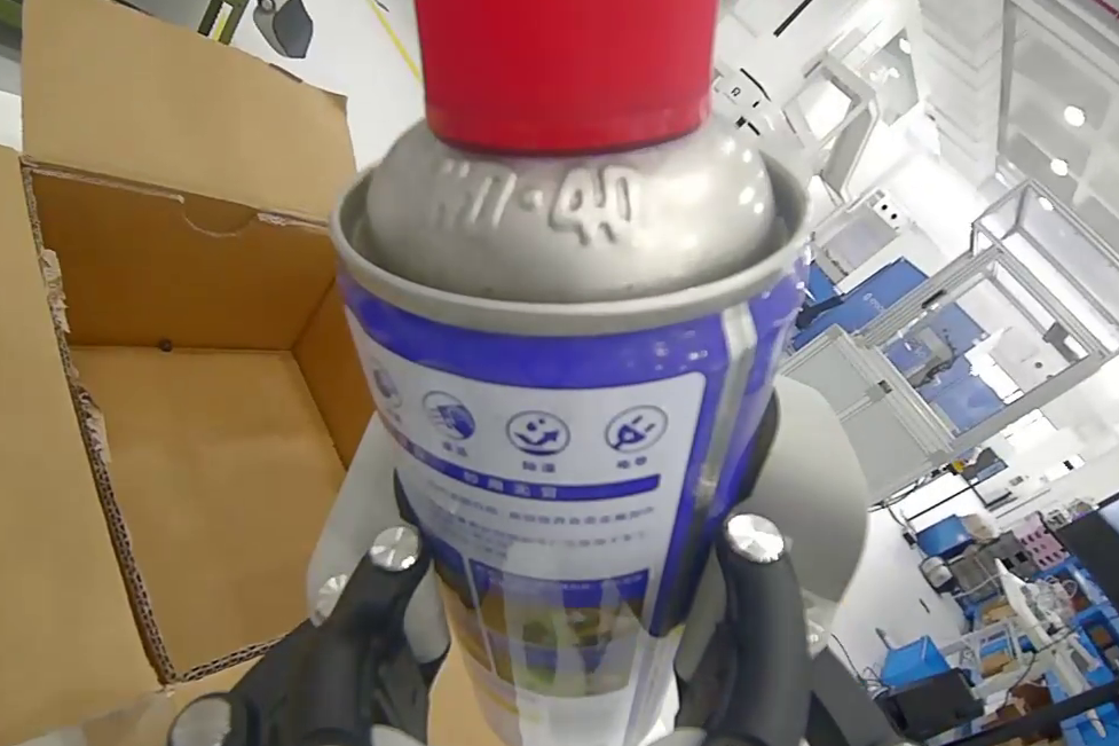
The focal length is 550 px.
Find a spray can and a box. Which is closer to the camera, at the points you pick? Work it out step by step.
Spray can: at (570, 258), depth ≈ 5.6 cm
Box: at (41, 573), depth ≈ 18.9 cm
Compare the depths: 5.6 < 18.9
Closer to the camera: spray can
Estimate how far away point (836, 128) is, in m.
5.50
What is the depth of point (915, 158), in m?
5.52
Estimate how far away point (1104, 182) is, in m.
4.35
